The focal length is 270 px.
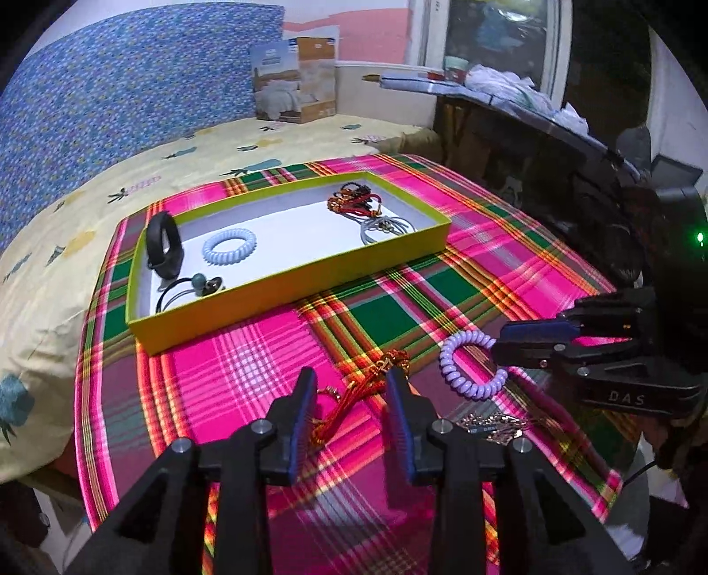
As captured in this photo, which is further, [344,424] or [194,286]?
[194,286]

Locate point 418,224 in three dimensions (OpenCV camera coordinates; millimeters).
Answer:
(74, -85, 276)

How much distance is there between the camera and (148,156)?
0.841m

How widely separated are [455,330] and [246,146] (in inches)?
38.87

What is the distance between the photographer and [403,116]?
3.821 ft

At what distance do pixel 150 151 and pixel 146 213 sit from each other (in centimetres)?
104.2

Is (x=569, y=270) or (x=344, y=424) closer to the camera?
(x=344, y=424)

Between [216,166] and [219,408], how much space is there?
0.791 metres

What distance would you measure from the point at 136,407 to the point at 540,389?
0.896 ft

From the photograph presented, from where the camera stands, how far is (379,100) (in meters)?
1.170

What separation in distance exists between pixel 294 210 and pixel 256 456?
11.04 inches

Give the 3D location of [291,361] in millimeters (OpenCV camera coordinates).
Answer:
(-36, 35, 163)

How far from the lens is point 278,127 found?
111.5 cm

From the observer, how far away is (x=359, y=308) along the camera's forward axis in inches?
7.81

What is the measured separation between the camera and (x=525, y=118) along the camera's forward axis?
16.44 inches

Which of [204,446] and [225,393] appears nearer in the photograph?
[204,446]

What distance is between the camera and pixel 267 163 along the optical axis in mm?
660

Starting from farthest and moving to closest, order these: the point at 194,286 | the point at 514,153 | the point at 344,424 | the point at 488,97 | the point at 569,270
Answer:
the point at 514,153 → the point at 488,97 → the point at 569,270 → the point at 194,286 → the point at 344,424

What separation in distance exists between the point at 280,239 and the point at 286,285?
0.094 meters

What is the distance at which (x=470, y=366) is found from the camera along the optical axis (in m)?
0.168

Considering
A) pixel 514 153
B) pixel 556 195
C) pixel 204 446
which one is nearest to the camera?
pixel 204 446

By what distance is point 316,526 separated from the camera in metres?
0.097

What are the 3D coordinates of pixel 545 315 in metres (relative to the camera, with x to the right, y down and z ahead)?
(0.181, 0.011, 0.205)
